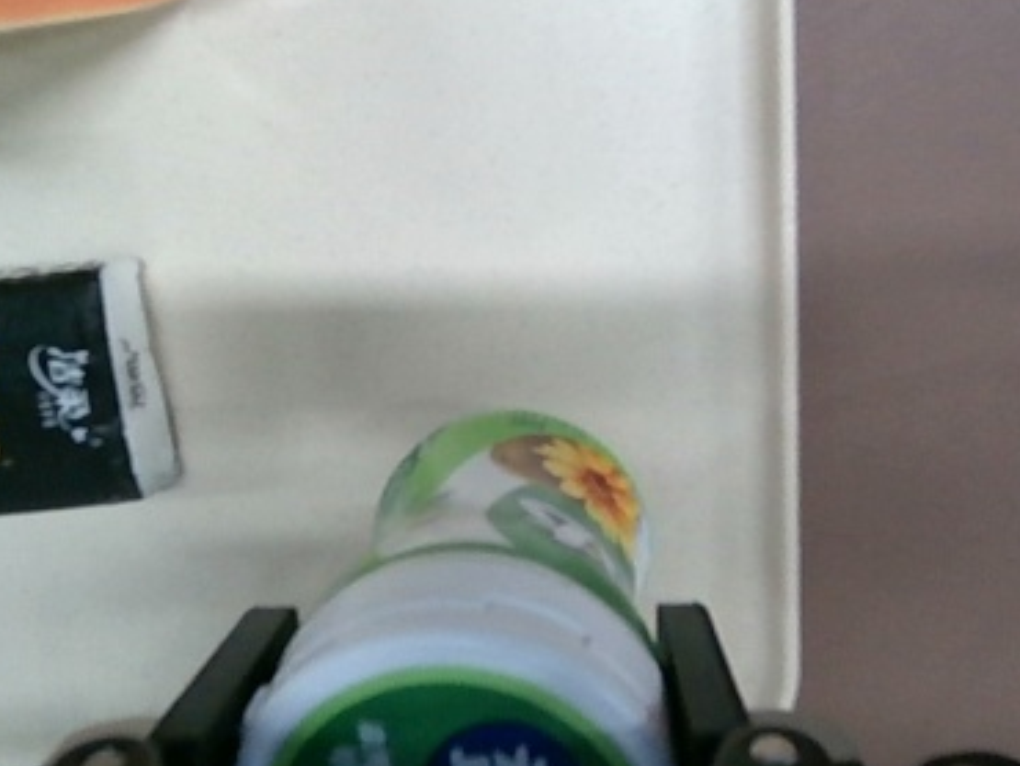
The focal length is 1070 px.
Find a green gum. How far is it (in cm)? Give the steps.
Position in the image: (486, 706)
Edge pixels: (274, 675), (660, 675)
Apparent size = 660 - 274 = 386 px
Actual size ≈ 4.4 cm
Distance from the camera = focal length · actual size / apparent size = 1070 · 4.4 / 386 = 12.2 cm
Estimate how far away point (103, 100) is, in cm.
24.7
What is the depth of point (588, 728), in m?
0.113
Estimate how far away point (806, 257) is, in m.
0.255
